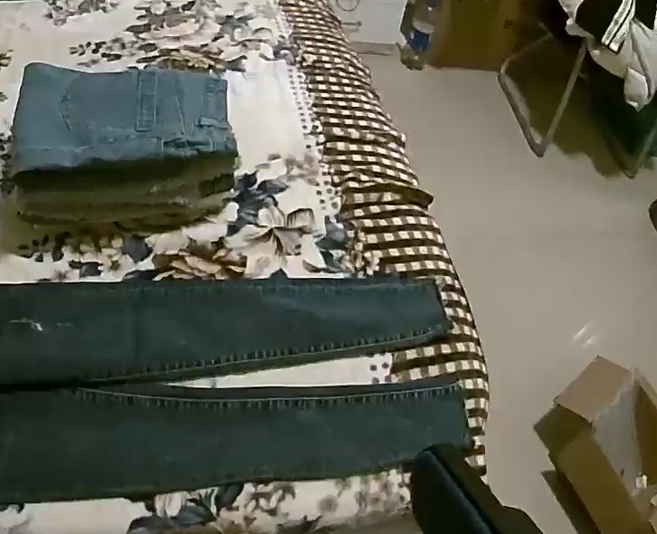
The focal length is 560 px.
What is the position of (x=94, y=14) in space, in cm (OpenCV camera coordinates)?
(-52.5, -61.6, 114.3)

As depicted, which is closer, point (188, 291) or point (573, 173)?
point (188, 291)

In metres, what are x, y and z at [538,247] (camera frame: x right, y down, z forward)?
(0.695, -0.065, 1.721)

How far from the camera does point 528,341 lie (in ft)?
4.88

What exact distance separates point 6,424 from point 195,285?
1.060ft

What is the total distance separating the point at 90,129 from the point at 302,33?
70.6cm

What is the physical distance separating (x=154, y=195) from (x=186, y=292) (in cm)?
14.3

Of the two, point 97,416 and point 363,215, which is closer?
point 97,416

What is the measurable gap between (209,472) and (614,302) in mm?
1521

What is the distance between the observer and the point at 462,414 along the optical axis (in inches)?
29.91

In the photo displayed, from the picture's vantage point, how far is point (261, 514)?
0.64 meters

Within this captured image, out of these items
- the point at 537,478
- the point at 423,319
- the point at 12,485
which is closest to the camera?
the point at 12,485

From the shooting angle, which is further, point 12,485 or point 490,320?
point 490,320

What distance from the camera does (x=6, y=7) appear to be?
1.10 metres

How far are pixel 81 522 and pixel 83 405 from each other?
0.507 ft

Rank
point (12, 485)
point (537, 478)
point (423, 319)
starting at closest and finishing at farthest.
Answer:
point (12, 485), point (423, 319), point (537, 478)

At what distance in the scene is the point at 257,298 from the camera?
77.0 cm

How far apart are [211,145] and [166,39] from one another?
555mm

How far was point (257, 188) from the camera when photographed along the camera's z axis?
0.88 m

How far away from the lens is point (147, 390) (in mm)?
672

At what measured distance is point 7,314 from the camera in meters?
0.66

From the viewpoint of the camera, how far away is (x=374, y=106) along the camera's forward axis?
1099 millimetres

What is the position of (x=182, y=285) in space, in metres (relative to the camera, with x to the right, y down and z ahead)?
(-0.204, 0.026, 0.755)
